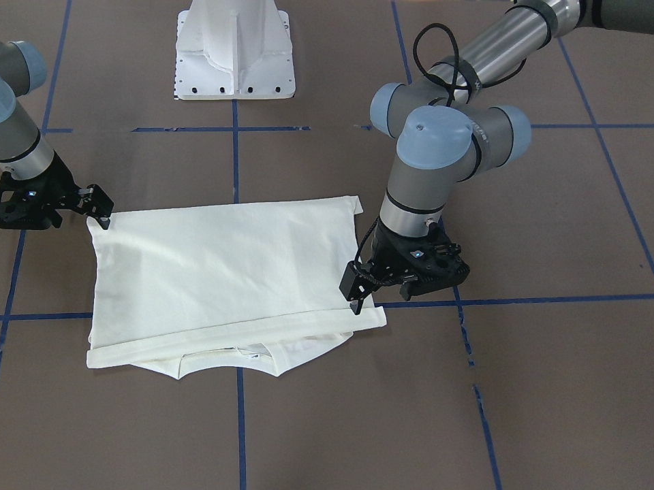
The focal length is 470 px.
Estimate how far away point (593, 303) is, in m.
0.872
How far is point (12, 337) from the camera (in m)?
0.797
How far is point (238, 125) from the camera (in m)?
1.005
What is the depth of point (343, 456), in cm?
74.4
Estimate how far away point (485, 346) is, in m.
0.825
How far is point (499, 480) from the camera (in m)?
0.732
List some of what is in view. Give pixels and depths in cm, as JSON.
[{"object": "cream long-sleeve shirt", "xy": [180, 292], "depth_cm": 82.9}]
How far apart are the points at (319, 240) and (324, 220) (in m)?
0.041
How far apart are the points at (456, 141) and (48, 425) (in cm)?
72.0
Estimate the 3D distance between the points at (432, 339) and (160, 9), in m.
0.965
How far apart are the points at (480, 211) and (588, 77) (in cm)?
50.2
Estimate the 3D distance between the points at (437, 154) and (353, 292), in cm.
24.3
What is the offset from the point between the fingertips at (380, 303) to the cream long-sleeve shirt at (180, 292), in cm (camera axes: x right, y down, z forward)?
-33.5, -0.9, 7.8
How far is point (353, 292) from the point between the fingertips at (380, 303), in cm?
9.0
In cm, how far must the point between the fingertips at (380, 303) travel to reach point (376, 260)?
11.9
